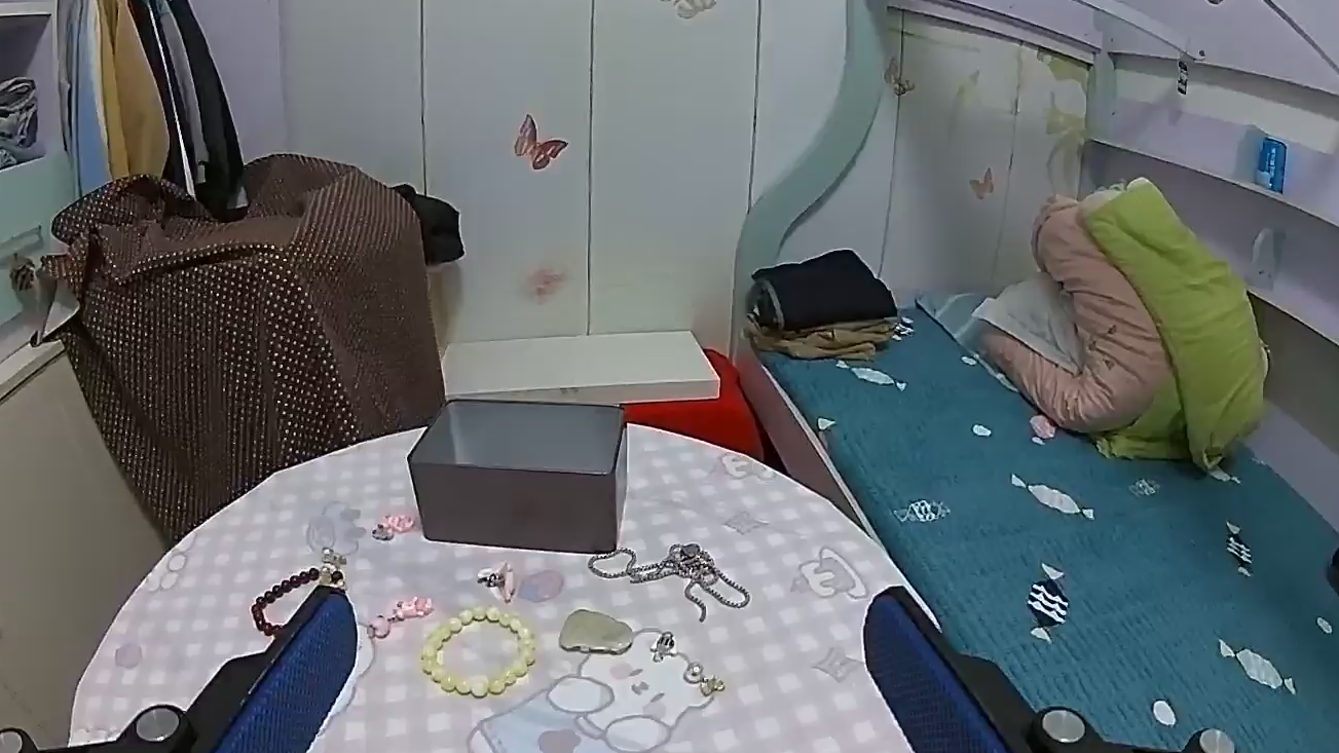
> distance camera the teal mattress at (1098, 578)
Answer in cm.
72.1 cm
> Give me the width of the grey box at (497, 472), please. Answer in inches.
5.7 in
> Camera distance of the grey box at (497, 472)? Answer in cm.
41.1 cm
